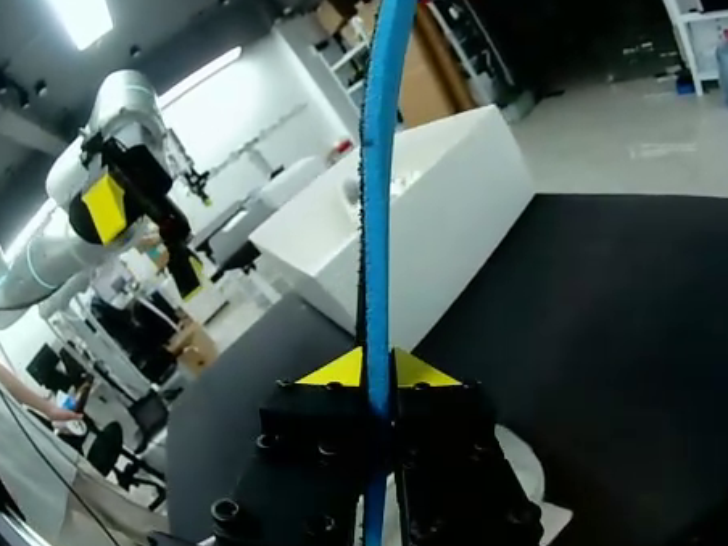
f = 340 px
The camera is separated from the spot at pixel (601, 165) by 5 feet.
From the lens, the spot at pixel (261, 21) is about 12 feet away.
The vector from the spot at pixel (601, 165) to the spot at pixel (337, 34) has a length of 14 feet.
